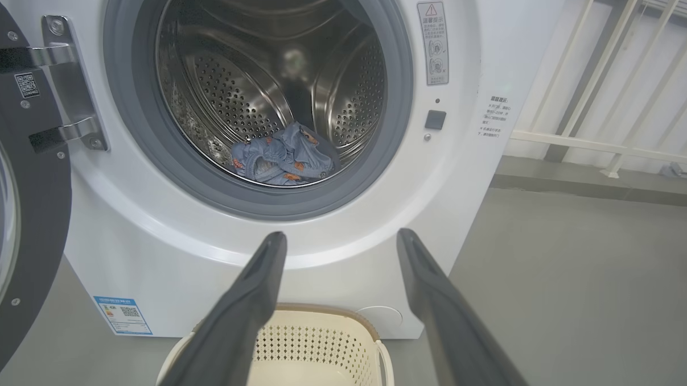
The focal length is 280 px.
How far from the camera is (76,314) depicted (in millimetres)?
533

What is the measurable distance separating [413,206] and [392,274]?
127mm

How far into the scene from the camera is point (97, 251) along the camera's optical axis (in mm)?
377

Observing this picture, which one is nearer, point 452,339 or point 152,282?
point 452,339

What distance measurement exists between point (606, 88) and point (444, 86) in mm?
1458

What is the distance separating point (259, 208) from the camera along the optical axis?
385mm

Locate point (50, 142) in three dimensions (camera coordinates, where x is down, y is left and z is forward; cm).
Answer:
(-4.9, 28.1, 25.8)

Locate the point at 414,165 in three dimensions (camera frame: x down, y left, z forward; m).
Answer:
(-0.035, -0.092, 0.356)

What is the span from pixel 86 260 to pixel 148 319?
143 millimetres

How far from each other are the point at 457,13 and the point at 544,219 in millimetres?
1076

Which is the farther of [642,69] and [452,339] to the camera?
[642,69]

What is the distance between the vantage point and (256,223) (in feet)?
1.29

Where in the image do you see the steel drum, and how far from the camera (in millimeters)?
(290, 55), 573 millimeters

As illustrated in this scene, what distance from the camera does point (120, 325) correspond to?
1.535 feet

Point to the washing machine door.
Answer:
(36, 218)

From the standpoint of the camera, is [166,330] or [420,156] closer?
[420,156]

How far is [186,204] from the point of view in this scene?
36.7 cm

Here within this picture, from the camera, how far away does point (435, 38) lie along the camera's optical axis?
0.28m

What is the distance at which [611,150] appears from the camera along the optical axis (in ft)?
4.26

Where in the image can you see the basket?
[312,345]
